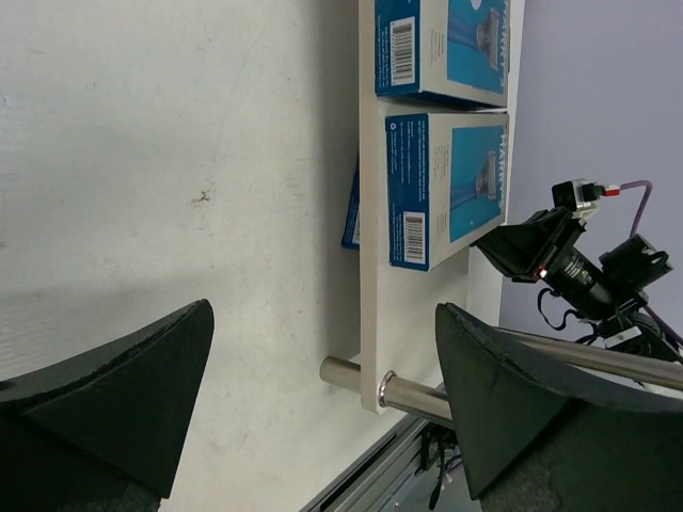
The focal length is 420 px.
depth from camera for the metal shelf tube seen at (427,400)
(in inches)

Approximately 12.9 inches.

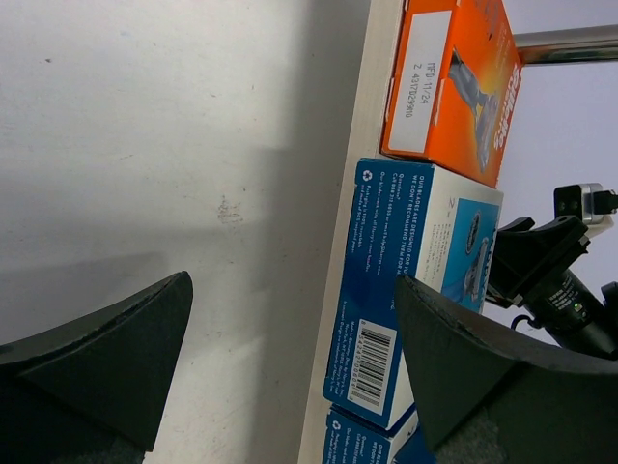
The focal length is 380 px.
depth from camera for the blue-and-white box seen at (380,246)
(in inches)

Approximately 6.7 inches.

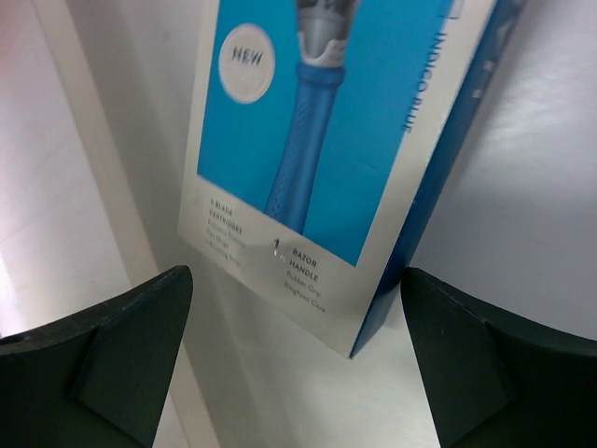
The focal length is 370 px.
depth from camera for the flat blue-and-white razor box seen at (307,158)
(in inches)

Approximately 5.1 inches.

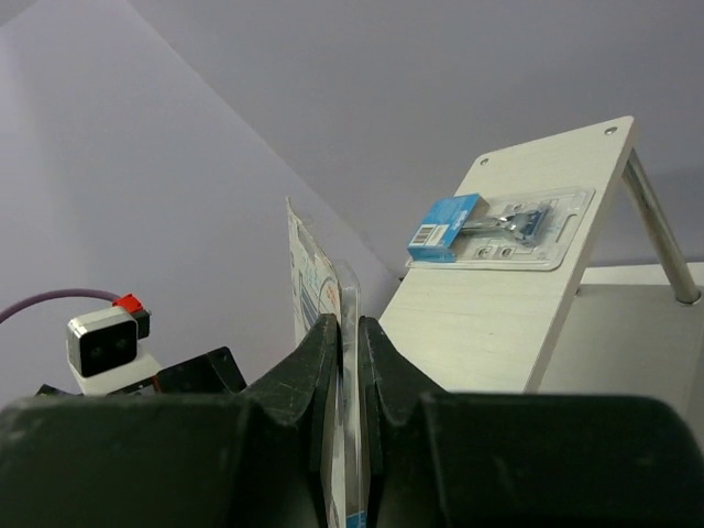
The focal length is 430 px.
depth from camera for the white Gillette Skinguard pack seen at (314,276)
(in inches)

Approximately 6.8 inches.

